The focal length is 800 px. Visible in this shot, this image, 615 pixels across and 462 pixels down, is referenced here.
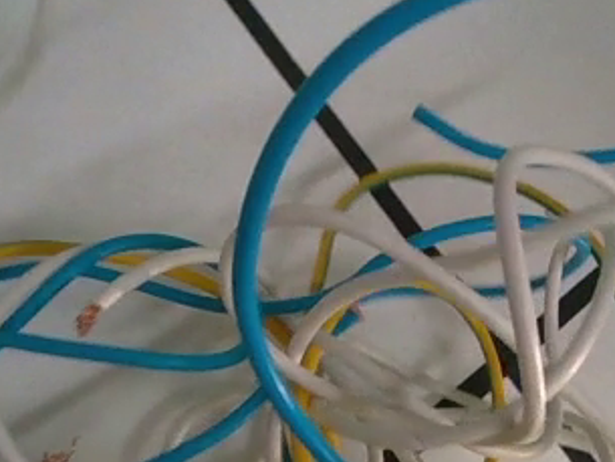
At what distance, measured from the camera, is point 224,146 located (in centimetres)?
12.6

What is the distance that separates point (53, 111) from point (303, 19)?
0.04 m

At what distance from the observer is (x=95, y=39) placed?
0.416ft

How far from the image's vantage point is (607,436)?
0.12 m

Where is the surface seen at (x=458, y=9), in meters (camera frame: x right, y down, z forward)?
(0.028, -0.041, 0.148)

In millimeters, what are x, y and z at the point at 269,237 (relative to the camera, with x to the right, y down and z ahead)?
(-6, 1, 123)

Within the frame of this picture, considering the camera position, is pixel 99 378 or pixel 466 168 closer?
pixel 99 378

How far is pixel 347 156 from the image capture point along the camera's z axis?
0.432ft

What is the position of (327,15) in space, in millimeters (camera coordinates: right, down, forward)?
(4, -37, 140)

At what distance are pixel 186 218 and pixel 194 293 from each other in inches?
0.47

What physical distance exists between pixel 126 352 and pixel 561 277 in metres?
0.07

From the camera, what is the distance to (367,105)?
13.6 centimetres

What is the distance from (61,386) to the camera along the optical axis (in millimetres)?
107

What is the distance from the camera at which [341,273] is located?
0.12 metres

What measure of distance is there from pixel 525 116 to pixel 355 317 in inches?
2.08

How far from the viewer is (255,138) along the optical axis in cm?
12.8

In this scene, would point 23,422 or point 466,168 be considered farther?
point 466,168

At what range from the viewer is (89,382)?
10.8 centimetres

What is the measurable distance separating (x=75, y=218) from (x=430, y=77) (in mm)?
65

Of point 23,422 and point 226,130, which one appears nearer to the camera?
point 23,422
